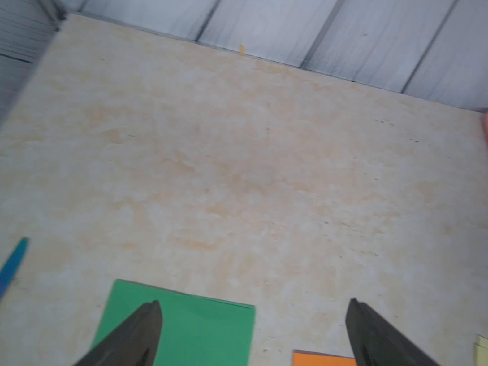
is the green papers @ (200, 332) more right than the gripper fingers
No.
How far ahead of the fingertips, in the direction they point, is the green papers @ (200, 332), in inches? No need to be exact.
4 in.
